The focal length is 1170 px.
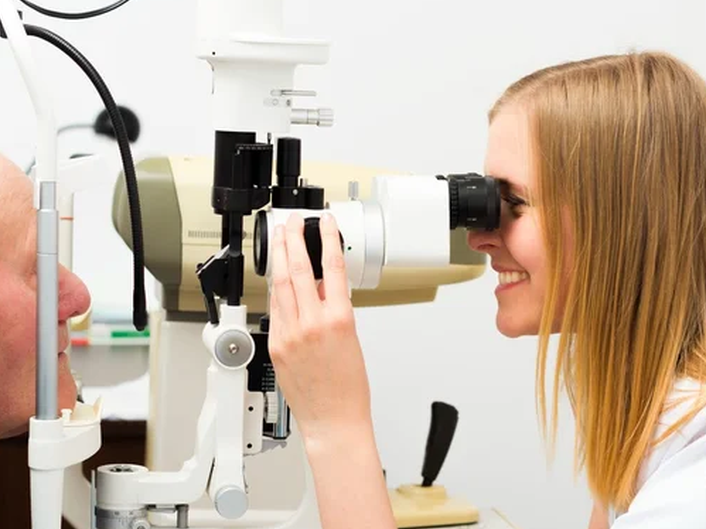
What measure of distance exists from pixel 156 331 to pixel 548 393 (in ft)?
4.07

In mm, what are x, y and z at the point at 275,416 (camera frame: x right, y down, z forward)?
(-82, 160, 1228)

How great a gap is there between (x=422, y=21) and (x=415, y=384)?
81 cm

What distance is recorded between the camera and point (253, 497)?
155 cm

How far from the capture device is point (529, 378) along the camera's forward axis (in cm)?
269

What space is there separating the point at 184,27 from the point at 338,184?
1.16 meters

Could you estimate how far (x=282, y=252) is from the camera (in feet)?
3.84

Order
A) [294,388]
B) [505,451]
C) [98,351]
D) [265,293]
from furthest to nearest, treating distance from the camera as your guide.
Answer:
1. [505,451]
2. [98,351]
3. [265,293]
4. [294,388]

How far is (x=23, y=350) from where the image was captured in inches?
50.4

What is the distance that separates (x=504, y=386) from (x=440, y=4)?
875 mm

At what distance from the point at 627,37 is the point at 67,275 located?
1.74 m

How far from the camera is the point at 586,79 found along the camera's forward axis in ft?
4.21

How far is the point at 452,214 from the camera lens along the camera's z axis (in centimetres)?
122

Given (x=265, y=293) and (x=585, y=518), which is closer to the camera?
(x=265, y=293)

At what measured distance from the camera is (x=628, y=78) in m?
1.27

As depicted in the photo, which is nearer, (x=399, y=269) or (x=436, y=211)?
(x=436, y=211)

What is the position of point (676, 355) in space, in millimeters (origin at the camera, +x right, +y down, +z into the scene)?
(346, 97, 1258)

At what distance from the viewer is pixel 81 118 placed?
2518 mm

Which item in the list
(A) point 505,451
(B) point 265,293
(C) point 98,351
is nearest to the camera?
(B) point 265,293

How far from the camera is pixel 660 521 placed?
112cm

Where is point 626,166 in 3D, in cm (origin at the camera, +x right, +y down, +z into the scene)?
(29, -10, 125)

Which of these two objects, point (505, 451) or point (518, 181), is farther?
point (505, 451)

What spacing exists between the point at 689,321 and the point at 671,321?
0.02 metres
